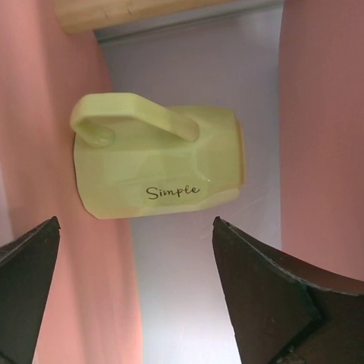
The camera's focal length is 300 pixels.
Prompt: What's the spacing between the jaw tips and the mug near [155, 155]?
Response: The gap is 5.7cm.

